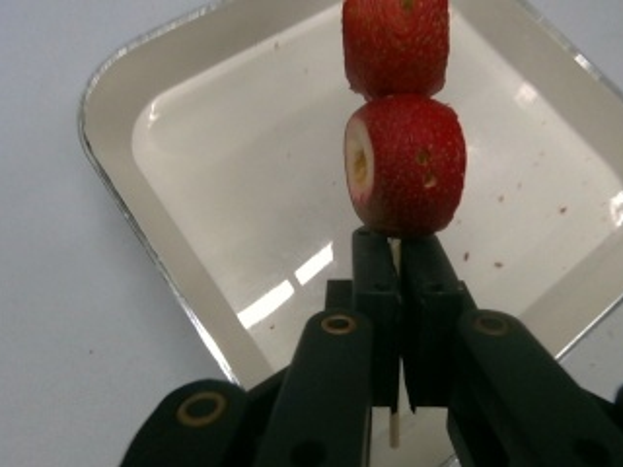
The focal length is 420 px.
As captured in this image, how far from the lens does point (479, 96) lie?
0.494ft

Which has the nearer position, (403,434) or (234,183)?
(403,434)

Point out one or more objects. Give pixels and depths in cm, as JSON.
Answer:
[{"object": "skewer", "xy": [405, 160], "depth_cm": 7.9}, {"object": "tray", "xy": [117, 176], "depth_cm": 12.7}]

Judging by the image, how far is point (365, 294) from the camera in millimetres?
77

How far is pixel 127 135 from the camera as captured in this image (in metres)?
0.142

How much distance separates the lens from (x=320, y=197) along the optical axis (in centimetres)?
13.7

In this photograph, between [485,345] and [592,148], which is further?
[592,148]

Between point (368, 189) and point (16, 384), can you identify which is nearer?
point (368, 189)

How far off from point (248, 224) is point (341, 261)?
0.031m

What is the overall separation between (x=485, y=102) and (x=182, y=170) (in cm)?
10.9

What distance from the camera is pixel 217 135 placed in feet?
0.473

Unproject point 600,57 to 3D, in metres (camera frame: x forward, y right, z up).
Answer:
(0.162, 0.118, 0.072)

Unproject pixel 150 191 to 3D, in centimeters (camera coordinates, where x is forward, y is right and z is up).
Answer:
(13.7, -5.0, 1.3)

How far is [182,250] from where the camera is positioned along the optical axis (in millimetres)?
129

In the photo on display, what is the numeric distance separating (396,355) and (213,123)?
10.3cm

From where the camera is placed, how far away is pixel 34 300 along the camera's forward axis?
129 mm

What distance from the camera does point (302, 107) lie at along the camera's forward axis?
0.148 metres

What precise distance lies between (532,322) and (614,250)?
0.039 metres
